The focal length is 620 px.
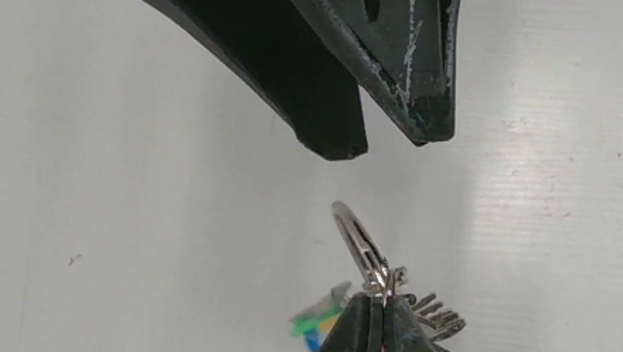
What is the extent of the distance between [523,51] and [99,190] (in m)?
0.311

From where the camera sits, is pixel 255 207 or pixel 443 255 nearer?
pixel 443 255

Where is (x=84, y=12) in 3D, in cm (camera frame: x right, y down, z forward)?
(-16.5, -12.0, 49.1)

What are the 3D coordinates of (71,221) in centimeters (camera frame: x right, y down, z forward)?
(-17.2, 3.4, 47.0)

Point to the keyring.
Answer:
(358, 242)

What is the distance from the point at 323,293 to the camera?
0.407 meters

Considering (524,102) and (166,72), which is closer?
(524,102)

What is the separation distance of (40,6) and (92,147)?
0.120m

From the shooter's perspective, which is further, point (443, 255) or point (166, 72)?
point (166, 72)

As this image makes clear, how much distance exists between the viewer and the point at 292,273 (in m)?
0.415

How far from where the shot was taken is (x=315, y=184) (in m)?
0.419

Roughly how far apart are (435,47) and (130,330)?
14.03 inches

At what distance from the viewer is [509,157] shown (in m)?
0.384

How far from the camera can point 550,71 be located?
1.261 ft

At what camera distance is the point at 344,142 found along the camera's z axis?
0.213 m

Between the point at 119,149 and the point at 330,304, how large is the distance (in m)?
0.192

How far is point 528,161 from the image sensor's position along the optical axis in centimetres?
38.0

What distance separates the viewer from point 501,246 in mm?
377
